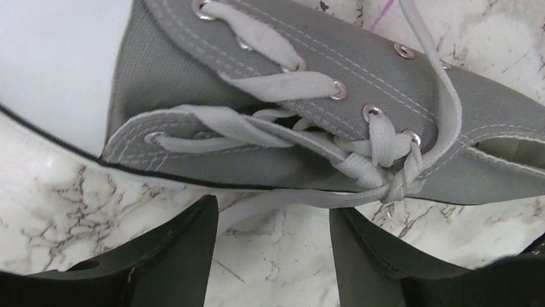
The left/right displacement of the shoe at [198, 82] relative to the tool tip is 22 mm left.
Depth-wise, along the approach, the shoe lies in front of the fingers by 7 mm.
